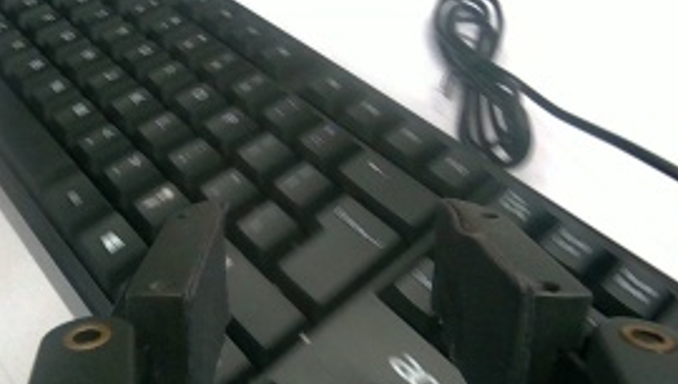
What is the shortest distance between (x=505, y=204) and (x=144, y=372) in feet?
0.427

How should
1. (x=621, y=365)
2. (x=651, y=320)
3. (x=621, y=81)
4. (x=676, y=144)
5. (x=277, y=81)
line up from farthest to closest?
1. (x=621, y=81)
2. (x=676, y=144)
3. (x=277, y=81)
4. (x=651, y=320)
5. (x=621, y=365)

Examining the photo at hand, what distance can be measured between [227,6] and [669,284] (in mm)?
195

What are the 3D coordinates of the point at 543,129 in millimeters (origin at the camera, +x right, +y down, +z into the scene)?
(81, -25, 230)

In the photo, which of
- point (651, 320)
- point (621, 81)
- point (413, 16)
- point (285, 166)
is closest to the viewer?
point (651, 320)

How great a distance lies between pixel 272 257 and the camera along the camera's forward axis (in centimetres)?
15.7

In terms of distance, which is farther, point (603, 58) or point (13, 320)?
point (603, 58)

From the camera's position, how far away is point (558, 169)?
21.6cm

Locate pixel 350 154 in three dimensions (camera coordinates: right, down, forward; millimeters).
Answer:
(3, -12, 184)

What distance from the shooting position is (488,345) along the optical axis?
0.082 meters

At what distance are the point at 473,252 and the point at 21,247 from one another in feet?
0.514

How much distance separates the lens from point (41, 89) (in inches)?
7.86

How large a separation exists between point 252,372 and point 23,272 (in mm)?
91

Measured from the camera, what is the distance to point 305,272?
0.498 feet

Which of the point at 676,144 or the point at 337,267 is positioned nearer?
the point at 337,267

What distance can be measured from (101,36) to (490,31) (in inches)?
6.83

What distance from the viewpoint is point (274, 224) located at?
16.2 centimetres

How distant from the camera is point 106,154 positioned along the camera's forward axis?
17.9 cm

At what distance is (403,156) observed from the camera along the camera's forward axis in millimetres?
184

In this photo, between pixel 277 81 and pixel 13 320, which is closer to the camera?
pixel 13 320

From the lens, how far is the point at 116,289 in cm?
14.7

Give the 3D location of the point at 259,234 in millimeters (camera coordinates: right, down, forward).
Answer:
(-24, 13, 159)
